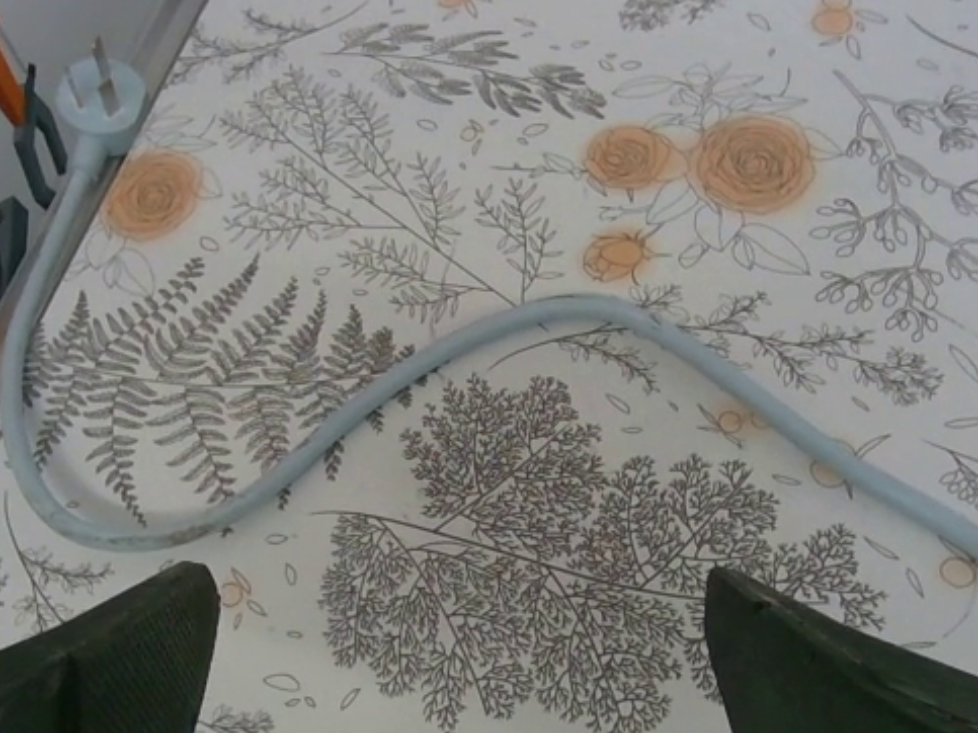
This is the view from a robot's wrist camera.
lateral correction for the pale blue-grey plug at (x=98, y=96) (centimetres) ... left 14.7
TCP to the pale blue-grey plug at (x=98, y=96) along tool axis (centimetres) ... 24.0
